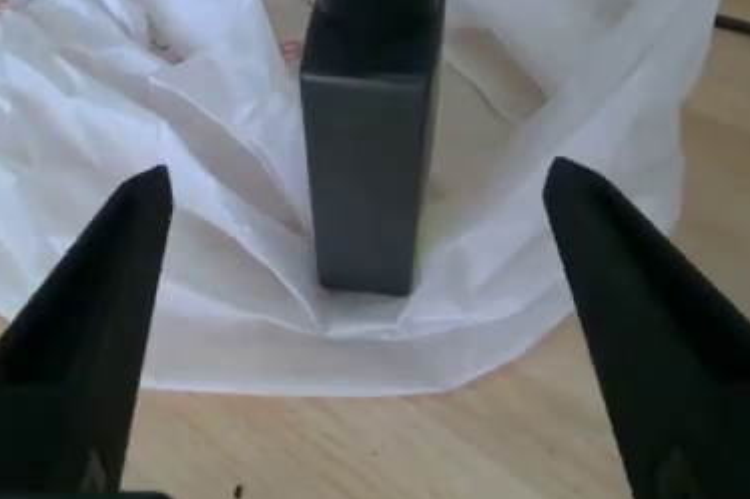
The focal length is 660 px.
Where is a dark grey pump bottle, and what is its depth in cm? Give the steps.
Pixel: (373, 89)
Opposite edges: (301, 67), (437, 79)
Size in pixels = √((437 − 301)² + (79 − 67)²) = 137 px
Physical size ≈ 3.1 cm
Distance = focal length × physical size ÷ size in pixels = 660 × 3.1 ÷ 137 = 14.9 cm
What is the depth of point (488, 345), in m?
0.221
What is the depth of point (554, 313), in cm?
22.5
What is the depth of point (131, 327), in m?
0.099
